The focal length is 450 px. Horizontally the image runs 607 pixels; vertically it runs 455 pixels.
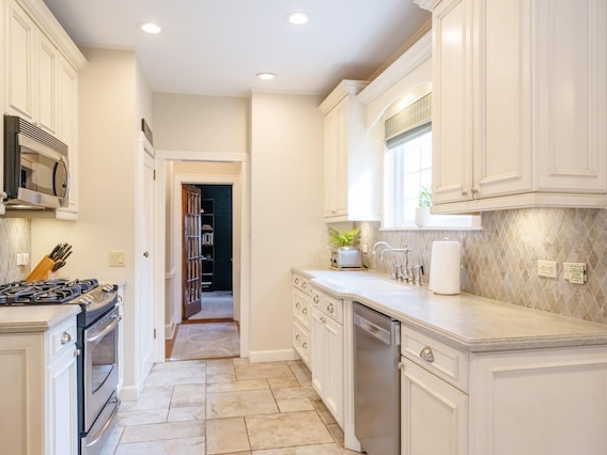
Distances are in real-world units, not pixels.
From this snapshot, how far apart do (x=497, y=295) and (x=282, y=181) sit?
8.80 ft

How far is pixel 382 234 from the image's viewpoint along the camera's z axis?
3.88 meters

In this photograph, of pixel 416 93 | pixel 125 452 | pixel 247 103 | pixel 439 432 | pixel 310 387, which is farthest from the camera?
pixel 247 103

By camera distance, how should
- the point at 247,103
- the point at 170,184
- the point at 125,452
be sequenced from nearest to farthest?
the point at 125,452, the point at 247,103, the point at 170,184

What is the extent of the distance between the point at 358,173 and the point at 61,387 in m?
2.70

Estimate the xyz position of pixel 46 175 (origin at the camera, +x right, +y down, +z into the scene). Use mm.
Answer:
(-1467, -296, 2589)

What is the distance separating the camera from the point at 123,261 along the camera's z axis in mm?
3405

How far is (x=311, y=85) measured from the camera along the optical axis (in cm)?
436

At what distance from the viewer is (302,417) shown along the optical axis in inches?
124

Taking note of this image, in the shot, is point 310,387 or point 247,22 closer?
point 247,22

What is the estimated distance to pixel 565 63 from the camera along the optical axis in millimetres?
1650

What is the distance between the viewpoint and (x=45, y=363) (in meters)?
1.91

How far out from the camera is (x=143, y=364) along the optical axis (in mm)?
3821

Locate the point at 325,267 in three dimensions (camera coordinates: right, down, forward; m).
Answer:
(0.22, 0.41, 4.55)

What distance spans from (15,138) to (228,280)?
8190 millimetres

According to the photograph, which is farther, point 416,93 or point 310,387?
point 310,387

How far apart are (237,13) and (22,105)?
1.39 metres

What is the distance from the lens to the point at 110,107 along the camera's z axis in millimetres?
3392

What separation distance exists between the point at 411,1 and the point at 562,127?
154 centimetres

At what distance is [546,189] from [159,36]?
282cm

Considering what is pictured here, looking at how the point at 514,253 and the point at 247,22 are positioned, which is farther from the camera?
the point at 247,22

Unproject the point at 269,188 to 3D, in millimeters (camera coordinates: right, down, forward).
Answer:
(-338, -394, 4524)

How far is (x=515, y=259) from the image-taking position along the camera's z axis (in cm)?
217
